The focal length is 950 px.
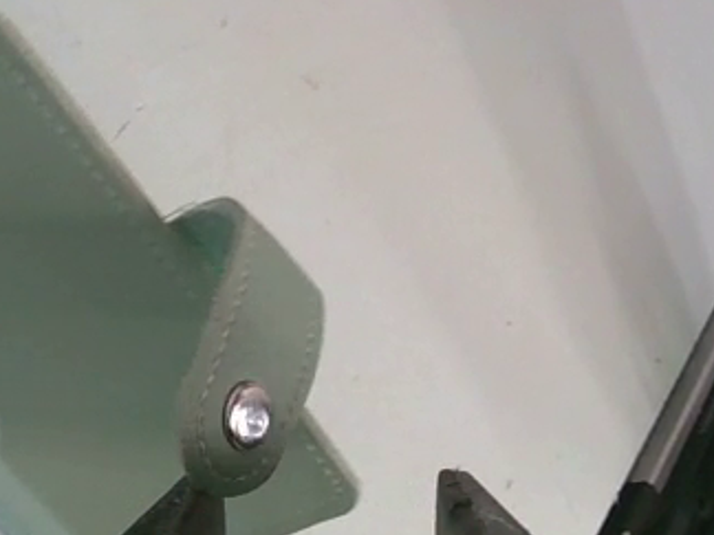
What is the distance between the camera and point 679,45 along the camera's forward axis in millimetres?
487

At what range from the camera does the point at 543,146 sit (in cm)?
37.8

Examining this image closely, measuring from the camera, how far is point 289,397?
0.137 meters

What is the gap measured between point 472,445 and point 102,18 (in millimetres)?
178

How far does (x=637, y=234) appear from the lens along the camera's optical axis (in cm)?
43.0

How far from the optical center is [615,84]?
0.430 metres

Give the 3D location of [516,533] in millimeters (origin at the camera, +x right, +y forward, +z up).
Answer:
(19, 112, -32)

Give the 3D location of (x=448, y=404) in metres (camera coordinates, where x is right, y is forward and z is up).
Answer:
(0.030, 0.312, -0.046)

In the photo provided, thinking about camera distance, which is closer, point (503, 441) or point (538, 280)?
point (503, 441)

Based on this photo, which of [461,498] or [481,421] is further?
[481,421]

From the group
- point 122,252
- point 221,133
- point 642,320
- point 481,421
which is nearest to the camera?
point 122,252

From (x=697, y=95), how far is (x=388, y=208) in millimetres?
262

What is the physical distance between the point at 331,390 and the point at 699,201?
0.283 meters

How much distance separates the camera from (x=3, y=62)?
0.454ft

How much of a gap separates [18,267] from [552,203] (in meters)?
0.263

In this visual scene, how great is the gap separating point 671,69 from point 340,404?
0.290m

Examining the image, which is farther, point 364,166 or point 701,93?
point 701,93

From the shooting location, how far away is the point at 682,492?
406 mm

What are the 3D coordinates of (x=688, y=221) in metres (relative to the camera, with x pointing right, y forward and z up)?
(0.162, 0.471, 0.021)

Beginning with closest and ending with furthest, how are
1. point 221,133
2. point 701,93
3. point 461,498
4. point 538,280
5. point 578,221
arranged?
1. point 461,498
2. point 221,133
3. point 538,280
4. point 578,221
5. point 701,93

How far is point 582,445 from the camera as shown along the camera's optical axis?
0.371 m

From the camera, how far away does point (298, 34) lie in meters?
0.285

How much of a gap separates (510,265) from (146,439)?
8.37 inches
